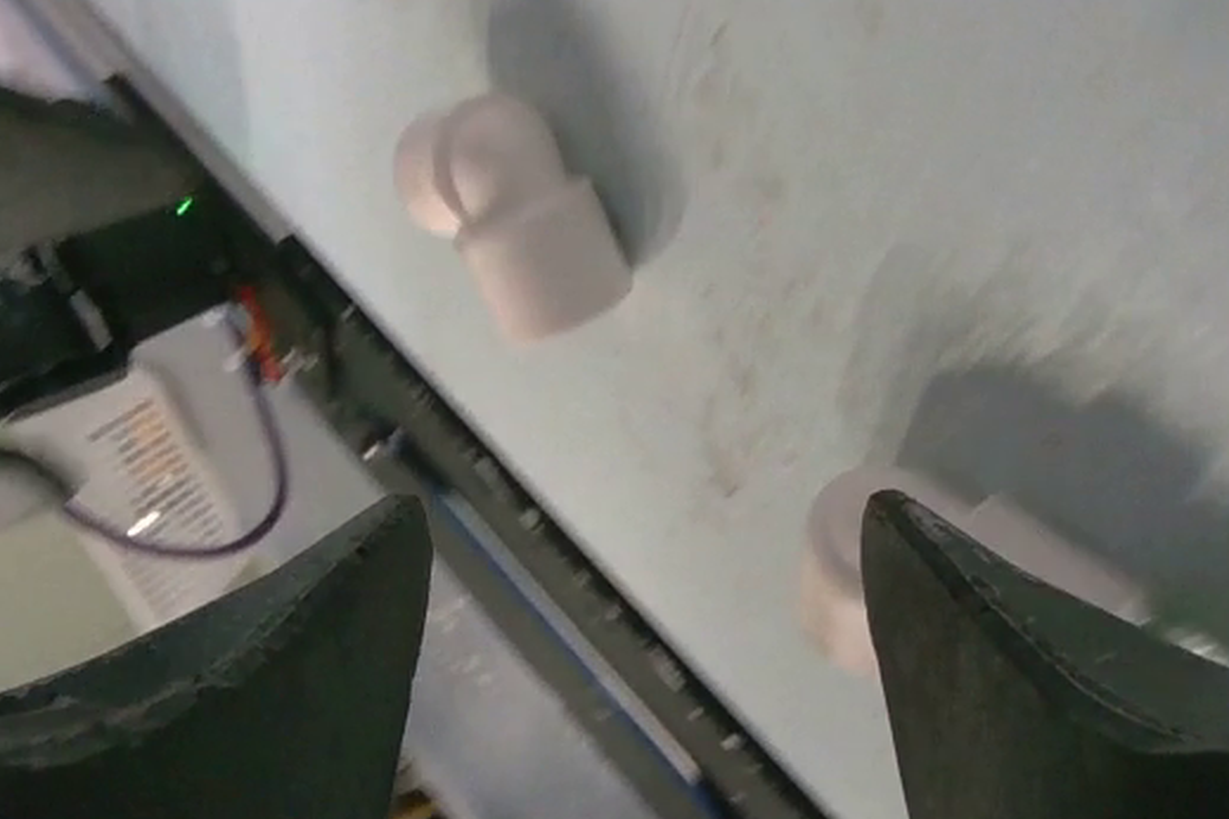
Tell me the width of the white fitting located at (496, 197) in the real world.
34 mm
How long is the white fitting located at (496, 197) from one end to the other?
62 mm
i need the depth for the white fitting located at (496, 197)
246 mm
